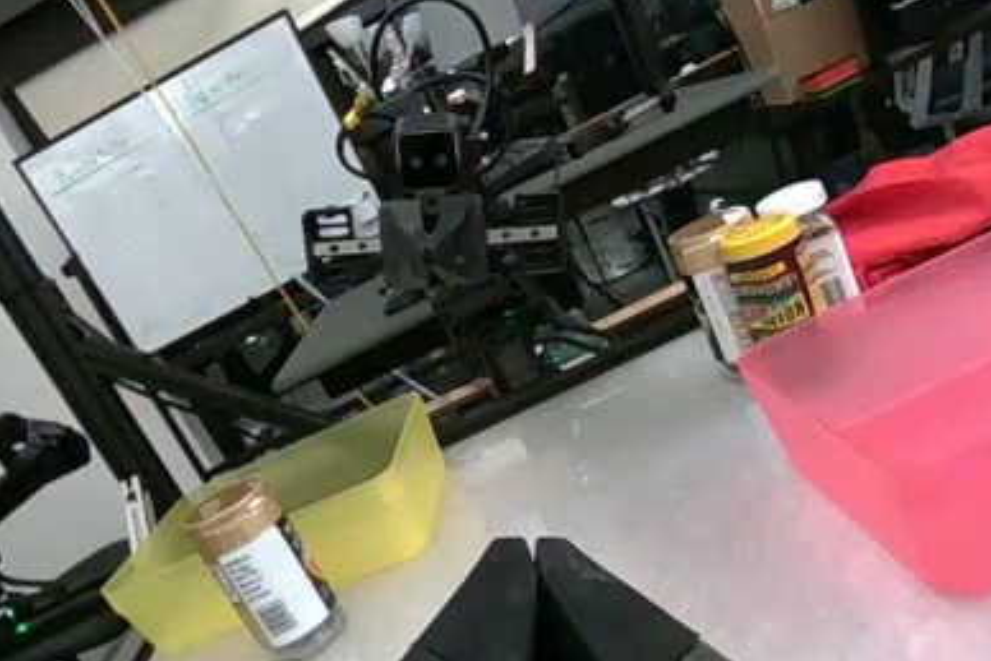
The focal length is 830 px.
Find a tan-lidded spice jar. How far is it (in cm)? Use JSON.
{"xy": [277, 590], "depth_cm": 51.2}
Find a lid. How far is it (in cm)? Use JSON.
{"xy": [770, 233], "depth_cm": 50.6}
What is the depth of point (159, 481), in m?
0.790
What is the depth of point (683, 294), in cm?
81.9
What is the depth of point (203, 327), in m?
3.045
